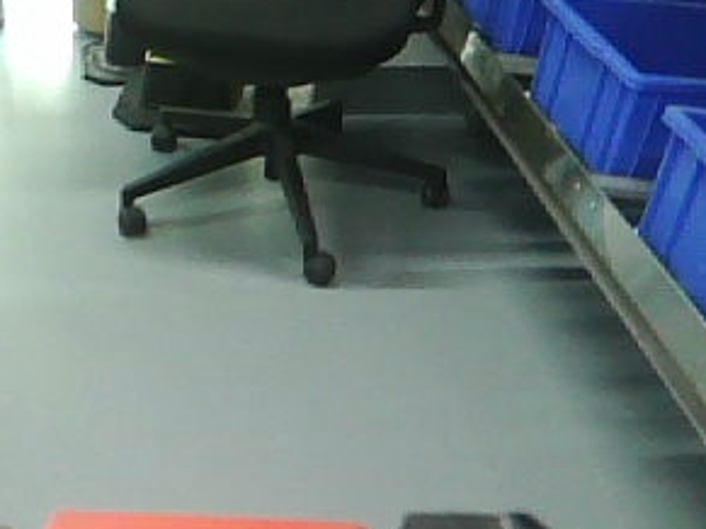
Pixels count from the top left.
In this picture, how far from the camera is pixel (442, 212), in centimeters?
about 230.8 centimeters

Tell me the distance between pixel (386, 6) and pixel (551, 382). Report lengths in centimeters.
about 65.1 centimeters

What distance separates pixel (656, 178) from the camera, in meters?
about 1.534 meters

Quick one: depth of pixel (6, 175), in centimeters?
about 233.0 centimeters

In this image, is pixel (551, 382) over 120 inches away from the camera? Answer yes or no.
no

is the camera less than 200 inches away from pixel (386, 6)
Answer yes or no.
yes

